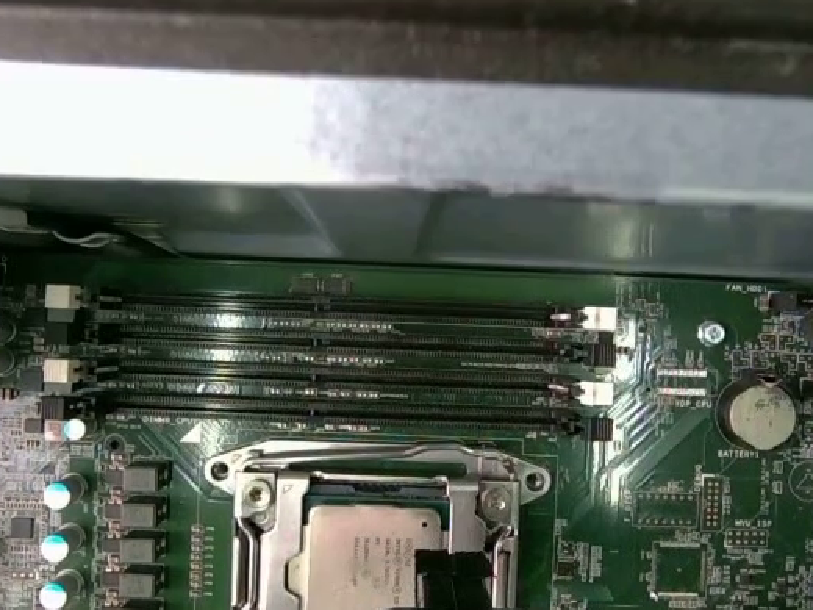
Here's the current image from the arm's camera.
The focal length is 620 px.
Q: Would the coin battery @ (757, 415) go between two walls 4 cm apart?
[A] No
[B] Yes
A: B
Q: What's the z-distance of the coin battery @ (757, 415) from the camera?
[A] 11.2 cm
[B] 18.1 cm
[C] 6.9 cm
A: B
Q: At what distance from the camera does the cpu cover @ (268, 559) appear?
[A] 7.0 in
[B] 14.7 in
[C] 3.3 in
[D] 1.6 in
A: A
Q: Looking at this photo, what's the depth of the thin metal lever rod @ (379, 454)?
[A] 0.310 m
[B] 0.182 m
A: B
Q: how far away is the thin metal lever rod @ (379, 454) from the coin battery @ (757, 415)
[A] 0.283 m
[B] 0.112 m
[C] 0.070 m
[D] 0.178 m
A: B
